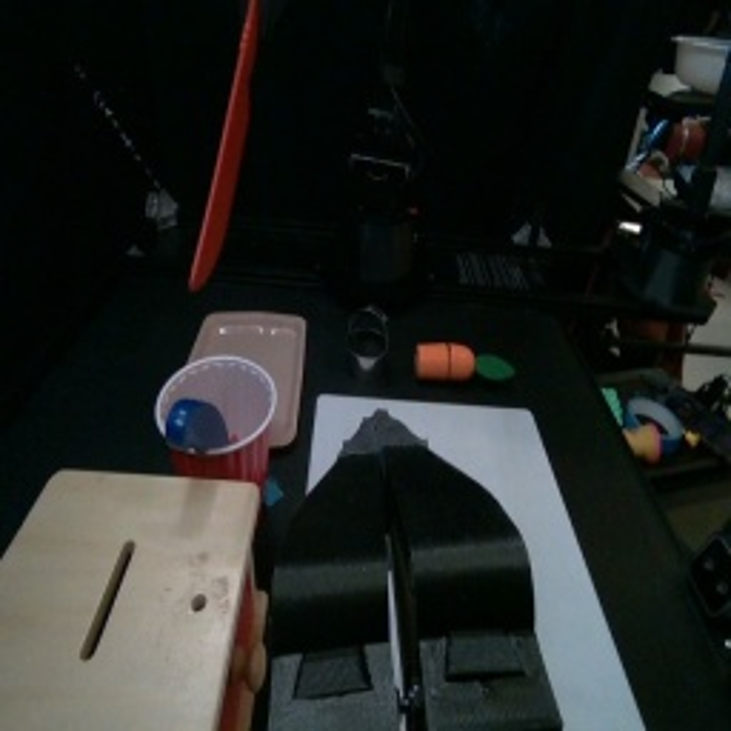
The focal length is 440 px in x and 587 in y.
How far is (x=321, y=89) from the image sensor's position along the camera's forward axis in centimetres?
72.5

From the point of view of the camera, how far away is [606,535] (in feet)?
1.330

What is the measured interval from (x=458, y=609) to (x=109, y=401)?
1.679ft

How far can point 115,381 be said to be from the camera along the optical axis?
0.508 metres

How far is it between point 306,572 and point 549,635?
0.040 metres

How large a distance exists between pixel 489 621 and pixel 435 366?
0.472 m

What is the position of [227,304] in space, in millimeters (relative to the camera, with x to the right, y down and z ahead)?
(-204, -68, 637)

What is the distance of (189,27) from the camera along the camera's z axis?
0.702m

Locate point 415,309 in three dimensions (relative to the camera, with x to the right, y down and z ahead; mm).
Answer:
(71, -64, 657)

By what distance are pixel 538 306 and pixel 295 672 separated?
0.679 meters

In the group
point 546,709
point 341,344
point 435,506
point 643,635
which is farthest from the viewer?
point 341,344

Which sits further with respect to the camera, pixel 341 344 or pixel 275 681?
pixel 341 344

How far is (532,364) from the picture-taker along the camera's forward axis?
58.0 cm

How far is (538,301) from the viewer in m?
0.678

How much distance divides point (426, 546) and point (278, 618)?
2.9cm

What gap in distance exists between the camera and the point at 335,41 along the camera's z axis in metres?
0.695

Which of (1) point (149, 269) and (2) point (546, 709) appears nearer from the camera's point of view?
(2) point (546, 709)

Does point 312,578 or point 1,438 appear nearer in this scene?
point 312,578

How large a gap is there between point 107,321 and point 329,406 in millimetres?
336

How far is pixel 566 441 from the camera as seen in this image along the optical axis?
19.13 inches

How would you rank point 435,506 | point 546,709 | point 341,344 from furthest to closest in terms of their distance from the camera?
point 341,344 > point 435,506 > point 546,709

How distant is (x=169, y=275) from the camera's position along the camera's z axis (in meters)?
0.691

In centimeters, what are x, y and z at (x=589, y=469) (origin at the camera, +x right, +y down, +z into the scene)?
(23.3, 8.1, 46.0)
